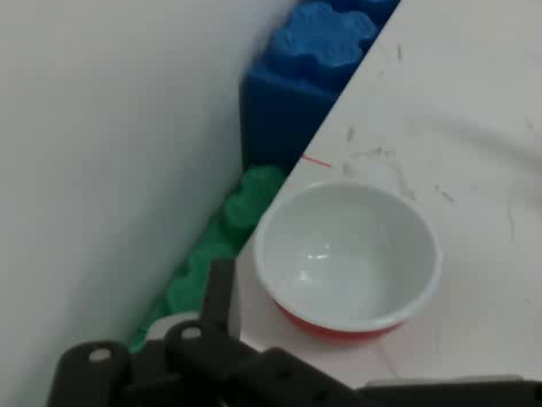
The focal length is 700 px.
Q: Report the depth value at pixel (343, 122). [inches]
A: ~28.0 inches.
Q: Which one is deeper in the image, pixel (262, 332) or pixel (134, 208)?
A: Pixel (134, 208).
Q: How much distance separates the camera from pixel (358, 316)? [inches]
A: ~22.1 inches.
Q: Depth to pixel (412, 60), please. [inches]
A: ~30.5 inches.
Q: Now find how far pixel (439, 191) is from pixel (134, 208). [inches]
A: ~12.2 inches.
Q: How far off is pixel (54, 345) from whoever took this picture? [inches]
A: ~26.9 inches.
